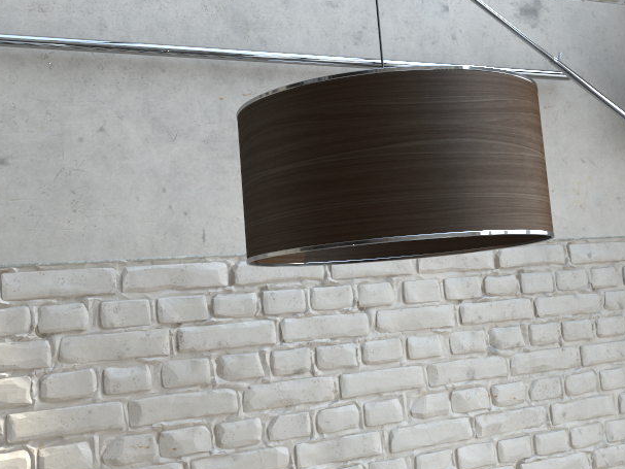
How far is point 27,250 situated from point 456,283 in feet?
3.81

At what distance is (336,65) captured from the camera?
2.43m

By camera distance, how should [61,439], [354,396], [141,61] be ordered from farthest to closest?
[354,396] → [141,61] → [61,439]

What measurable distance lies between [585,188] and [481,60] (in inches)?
20.8

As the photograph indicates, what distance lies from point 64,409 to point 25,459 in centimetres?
13

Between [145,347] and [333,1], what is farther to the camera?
[333,1]

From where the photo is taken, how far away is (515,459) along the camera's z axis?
8.49 feet

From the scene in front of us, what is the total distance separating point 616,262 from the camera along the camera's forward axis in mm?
2847

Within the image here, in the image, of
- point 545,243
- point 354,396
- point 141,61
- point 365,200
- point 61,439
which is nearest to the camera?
point 365,200

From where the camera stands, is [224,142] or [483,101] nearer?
[483,101]

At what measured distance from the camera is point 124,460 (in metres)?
2.12

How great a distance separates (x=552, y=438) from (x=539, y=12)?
1302 mm

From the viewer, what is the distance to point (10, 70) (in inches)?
82.9

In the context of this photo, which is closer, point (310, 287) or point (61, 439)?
point (61, 439)

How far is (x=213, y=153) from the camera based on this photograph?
2298 mm

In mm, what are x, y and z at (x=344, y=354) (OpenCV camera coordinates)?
(84, 310, 2390)

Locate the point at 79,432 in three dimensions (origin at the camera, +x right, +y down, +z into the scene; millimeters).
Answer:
(-519, 441, 2087)

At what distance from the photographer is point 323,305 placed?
2382mm

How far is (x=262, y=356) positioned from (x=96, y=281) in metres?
0.45

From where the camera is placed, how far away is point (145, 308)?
7.16 ft

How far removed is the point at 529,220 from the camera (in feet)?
4.83

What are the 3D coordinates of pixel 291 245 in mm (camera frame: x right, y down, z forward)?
(-32, 18, 1463)

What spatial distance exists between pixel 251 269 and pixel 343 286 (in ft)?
0.86
